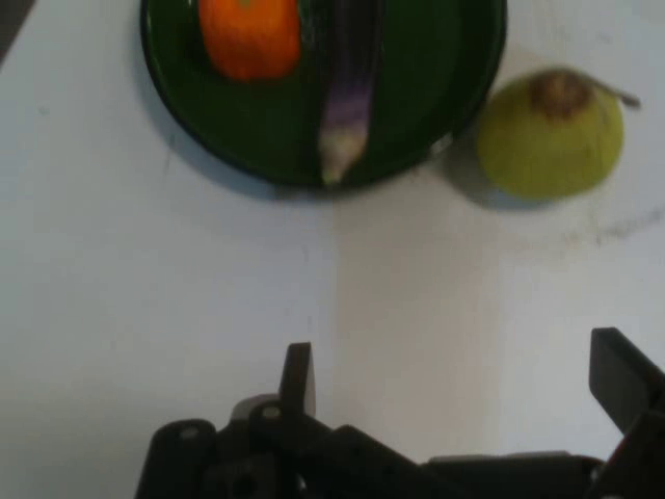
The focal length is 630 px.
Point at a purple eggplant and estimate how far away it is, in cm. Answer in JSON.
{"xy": [347, 95], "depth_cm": 36.6}
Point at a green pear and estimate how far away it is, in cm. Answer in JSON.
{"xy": [550, 134], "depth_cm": 31.6}
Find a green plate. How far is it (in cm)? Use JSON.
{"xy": [436, 63], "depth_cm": 40.0}
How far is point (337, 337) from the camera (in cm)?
37.1
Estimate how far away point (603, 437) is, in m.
0.359
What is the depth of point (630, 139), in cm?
39.8
